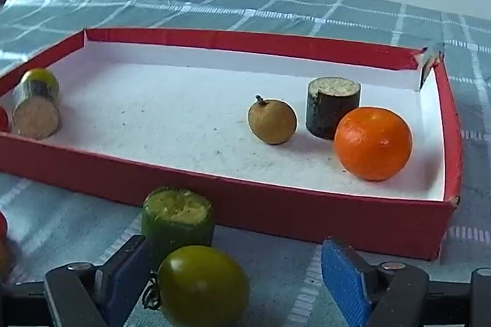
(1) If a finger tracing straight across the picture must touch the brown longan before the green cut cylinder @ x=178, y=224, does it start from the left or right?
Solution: right
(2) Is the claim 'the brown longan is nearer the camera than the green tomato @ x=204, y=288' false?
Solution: yes
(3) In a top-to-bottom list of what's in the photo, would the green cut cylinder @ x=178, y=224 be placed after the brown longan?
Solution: yes
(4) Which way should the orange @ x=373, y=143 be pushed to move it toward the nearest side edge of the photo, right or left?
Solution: right
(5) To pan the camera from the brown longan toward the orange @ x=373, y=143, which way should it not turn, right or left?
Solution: left
